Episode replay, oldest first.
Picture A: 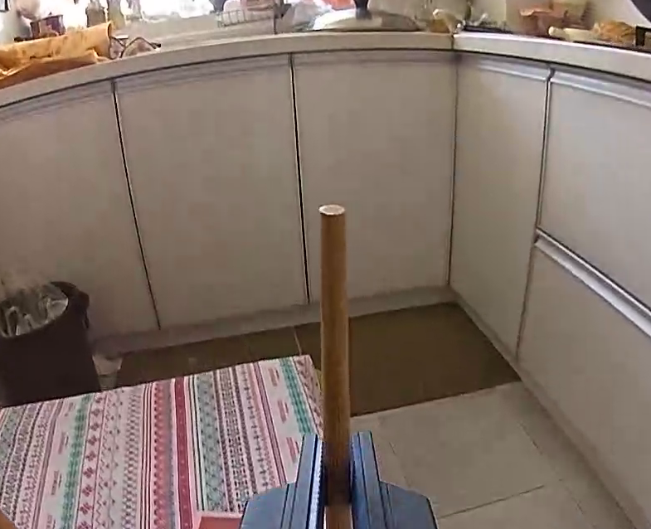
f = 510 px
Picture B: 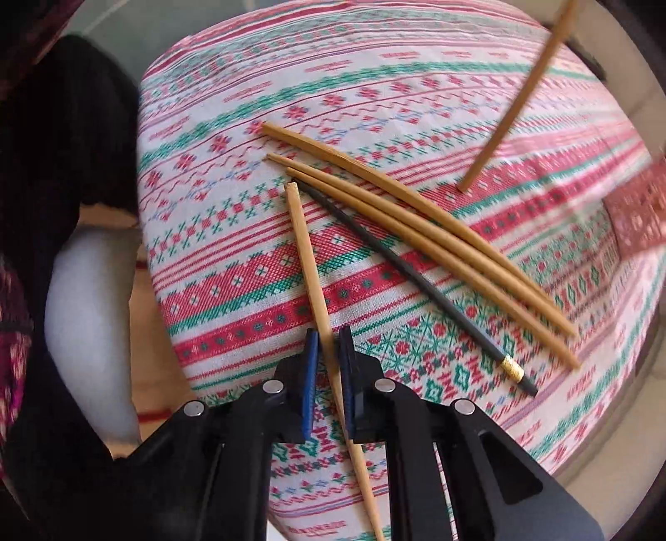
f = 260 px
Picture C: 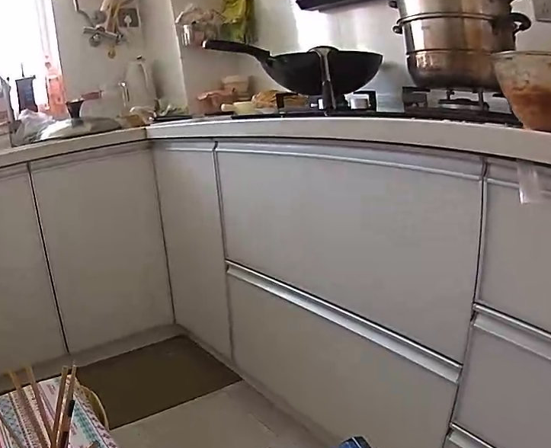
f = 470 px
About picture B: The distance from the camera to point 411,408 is 6.9 centimeters.
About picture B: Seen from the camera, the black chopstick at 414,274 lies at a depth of 11.8 centimeters.
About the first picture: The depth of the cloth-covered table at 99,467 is 56.4 centimeters.
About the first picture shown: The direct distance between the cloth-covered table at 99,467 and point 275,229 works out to 78.7 centimeters.
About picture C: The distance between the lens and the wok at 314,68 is 109.8 centimeters.
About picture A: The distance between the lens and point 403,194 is 128.5 centimeters.
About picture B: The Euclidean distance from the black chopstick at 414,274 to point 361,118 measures 10.5 centimeters.
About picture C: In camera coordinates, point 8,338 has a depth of 125.8 centimeters.
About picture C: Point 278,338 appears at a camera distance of 113.1 centimeters.
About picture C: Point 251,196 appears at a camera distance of 110.4 centimeters.
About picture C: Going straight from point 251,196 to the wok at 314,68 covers 35.2 centimeters.
